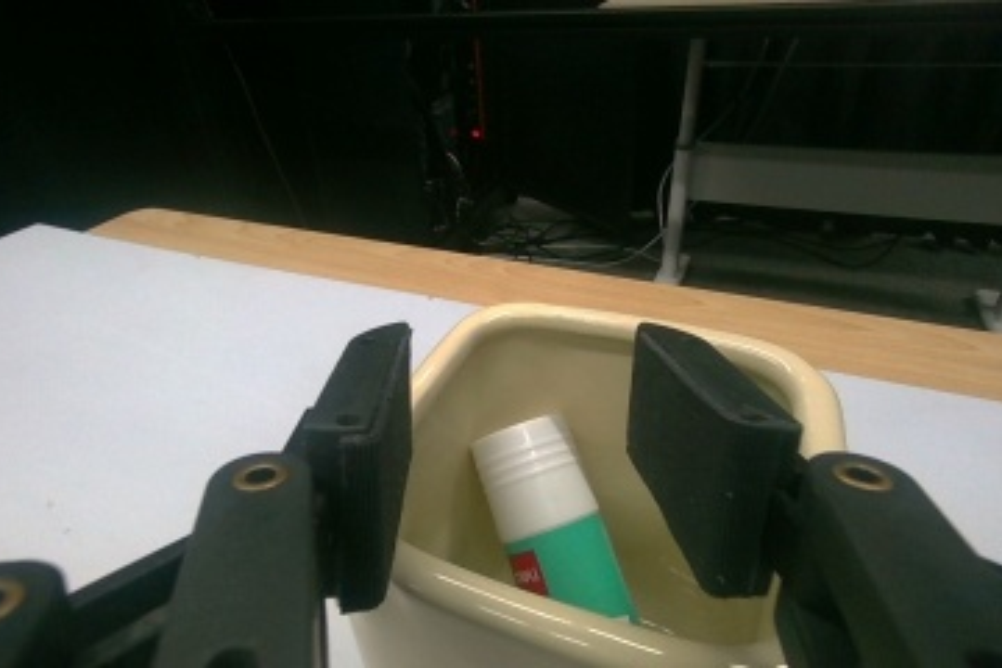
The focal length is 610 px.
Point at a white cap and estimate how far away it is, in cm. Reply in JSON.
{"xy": [527, 466], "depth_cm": 14.1}
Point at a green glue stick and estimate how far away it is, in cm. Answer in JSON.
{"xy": [552, 533], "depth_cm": 13.5}
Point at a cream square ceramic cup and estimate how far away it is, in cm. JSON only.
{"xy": [533, 360], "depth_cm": 14.9}
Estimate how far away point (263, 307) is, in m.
0.38
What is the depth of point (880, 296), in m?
1.53
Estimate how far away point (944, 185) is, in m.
1.31
